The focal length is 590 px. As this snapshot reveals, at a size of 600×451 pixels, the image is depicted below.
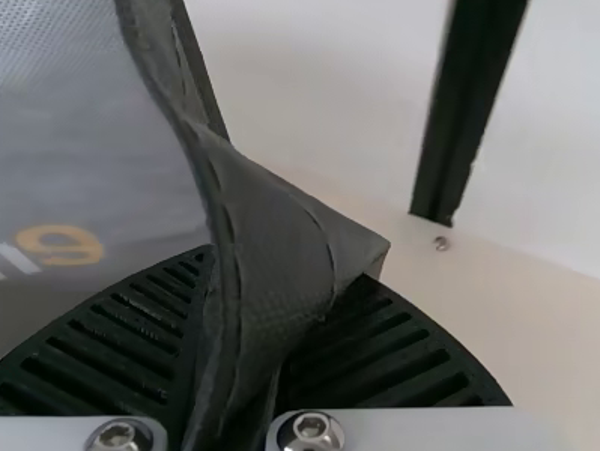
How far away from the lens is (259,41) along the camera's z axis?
43.5 cm

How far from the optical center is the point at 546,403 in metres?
0.439

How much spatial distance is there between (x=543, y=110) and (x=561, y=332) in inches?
7.47

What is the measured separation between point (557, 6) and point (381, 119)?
158 millimetres

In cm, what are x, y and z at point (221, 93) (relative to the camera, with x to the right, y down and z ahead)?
(-6.7, -11.3, 50.5)

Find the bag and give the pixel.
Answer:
[269, 254]

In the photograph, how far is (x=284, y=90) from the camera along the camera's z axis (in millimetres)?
467

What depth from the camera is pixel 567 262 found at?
0.491 m

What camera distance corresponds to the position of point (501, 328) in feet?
1.546

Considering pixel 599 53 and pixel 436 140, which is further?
pixel 436 140

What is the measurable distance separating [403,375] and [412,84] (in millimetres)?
348

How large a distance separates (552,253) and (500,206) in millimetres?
66

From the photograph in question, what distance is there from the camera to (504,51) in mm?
349

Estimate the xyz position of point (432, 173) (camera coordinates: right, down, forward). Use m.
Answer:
(0.105, -0.041, 0.472)

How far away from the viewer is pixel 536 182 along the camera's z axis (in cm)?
43.2

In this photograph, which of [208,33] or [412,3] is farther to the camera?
[208,33]

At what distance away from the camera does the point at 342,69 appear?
422mm

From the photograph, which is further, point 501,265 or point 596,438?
point 501,265
